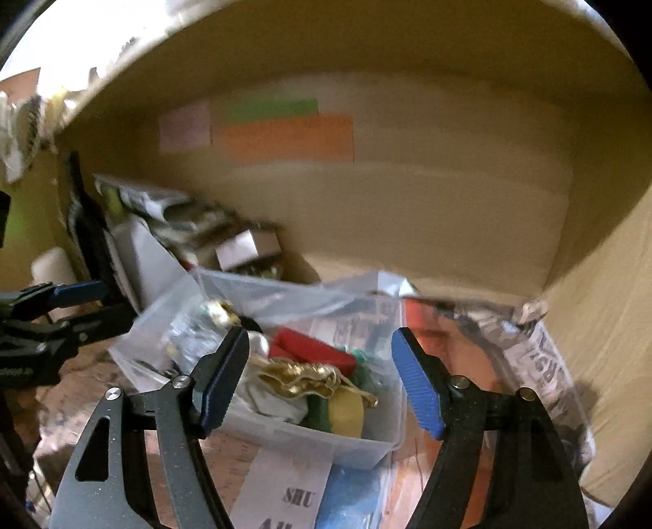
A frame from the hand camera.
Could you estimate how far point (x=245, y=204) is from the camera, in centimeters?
Roughly 38.8 cm
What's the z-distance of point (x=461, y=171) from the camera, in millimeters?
Roughly 259 mm
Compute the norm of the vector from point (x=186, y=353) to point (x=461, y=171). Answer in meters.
Roughly 0.357 m
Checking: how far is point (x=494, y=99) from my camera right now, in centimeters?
Roughly 19.5 cm
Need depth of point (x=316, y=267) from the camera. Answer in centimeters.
Roughly 40.0 cm
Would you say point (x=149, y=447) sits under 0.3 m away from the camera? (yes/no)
Yes
